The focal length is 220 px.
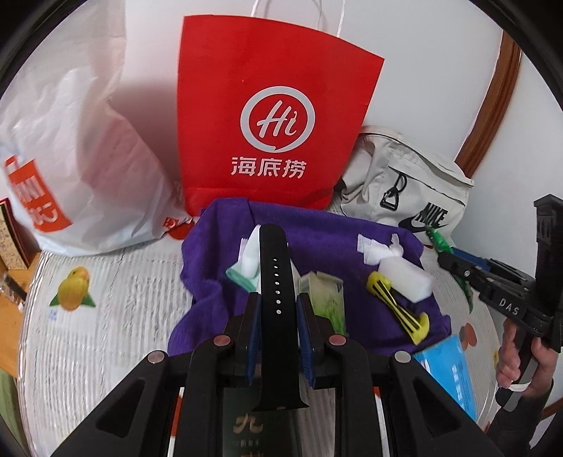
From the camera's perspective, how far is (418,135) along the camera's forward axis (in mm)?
386

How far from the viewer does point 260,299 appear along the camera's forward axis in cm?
11.6

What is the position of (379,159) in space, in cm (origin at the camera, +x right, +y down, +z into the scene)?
(15.6, -13.0, 28.8)

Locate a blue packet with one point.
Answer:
[447, 366]

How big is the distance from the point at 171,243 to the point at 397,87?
0.488 meters

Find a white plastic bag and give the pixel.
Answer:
(70, 141)

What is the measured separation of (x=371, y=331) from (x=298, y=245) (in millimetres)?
154

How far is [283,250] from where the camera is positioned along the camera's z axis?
148 mm

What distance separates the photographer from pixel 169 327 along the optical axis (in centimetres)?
20.0

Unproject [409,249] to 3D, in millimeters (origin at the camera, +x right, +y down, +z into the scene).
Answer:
(227, 8, 324)

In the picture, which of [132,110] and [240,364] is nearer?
[240,364]

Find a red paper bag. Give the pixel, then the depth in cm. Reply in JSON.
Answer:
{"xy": [271, 116], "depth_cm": 20.8}

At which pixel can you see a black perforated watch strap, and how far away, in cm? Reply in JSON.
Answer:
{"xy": [276, 267], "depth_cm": 13.7}

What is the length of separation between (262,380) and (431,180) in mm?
388

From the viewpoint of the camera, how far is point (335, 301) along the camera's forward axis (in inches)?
8.98

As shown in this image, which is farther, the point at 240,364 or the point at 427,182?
the point at 427,182

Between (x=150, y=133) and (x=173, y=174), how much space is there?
91 millimetres

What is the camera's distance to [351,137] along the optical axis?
0.248m

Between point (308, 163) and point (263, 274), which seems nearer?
point (263, 274)

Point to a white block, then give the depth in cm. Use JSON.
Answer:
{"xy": [408, 278], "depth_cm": 24.9}

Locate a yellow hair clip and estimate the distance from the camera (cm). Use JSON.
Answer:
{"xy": [397, 309], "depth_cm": 20.7}

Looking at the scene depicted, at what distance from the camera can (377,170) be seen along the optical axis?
0.301m

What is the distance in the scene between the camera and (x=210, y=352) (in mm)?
70
